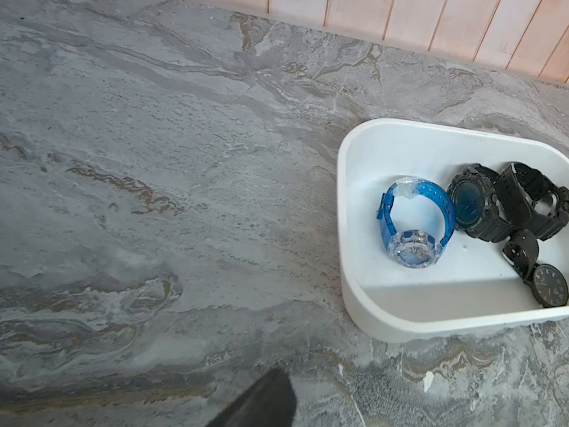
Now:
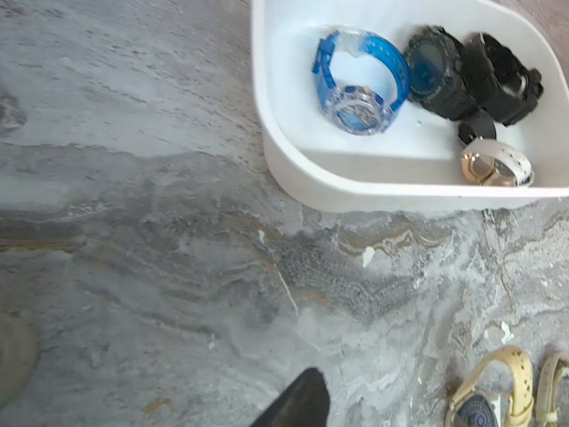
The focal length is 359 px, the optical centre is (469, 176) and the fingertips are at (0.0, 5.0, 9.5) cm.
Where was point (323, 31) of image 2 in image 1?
[384, 183]
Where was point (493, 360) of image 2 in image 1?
out of view
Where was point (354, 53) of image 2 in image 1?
[408, 195]
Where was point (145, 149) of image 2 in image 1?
[257, 303]
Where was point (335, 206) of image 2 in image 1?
[399, 338]
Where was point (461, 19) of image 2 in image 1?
[494, 155]
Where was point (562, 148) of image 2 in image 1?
out of view
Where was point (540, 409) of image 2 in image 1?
out of view
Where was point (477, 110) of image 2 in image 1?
[515, 231]
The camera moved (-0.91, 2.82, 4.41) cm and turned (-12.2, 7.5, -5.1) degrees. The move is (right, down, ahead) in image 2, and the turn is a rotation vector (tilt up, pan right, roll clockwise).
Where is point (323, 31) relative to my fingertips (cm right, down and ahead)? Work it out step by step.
Same point in image 1: (384, 183)
Lens distortion: small, but non-square pixels can throw off triangulation
Depth by eye: about 26.4 cm
Right of the camera: about -10.7 cm
Down from the camera: about -10.0 cm
Offset = (right, down, depth) - fingertips = (-10.7, -10.0, 26.4) - (0.0, 5.0, 9.5) = (-10.7, -15.0, 16.9) cm
Between the fingers? no
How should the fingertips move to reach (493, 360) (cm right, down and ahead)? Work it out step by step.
Same point in image 1: out of view, so can't triangulate
Depth by eye: about 19.6 cm
Right of the camera: about 1.3 cm
Down from the camera: about 9.4 cm
Offset = (right, down, depth) - fingertips = (1.3, 9.4, 19.6) - (0.0, 5.0, 9.5) = (1.3, 4.4, 10.1) cm
Between the fingers? no
